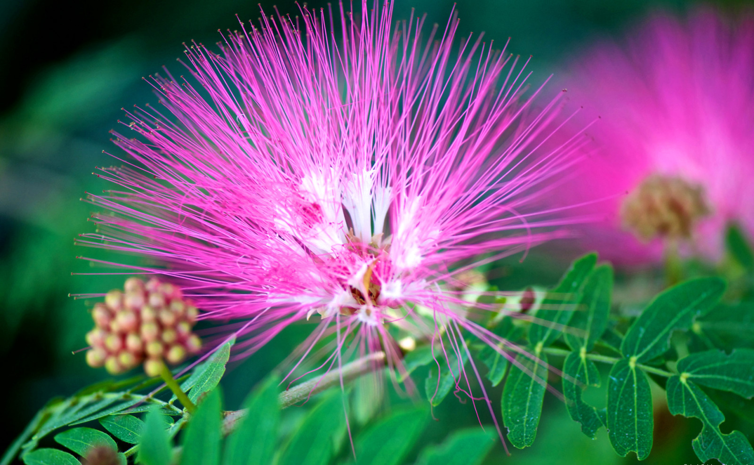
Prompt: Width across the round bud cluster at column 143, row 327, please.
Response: ~0.013 metres.

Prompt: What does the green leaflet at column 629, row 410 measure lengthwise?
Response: ~0.013 metres.

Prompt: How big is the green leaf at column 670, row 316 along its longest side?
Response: ~0.016 metres.

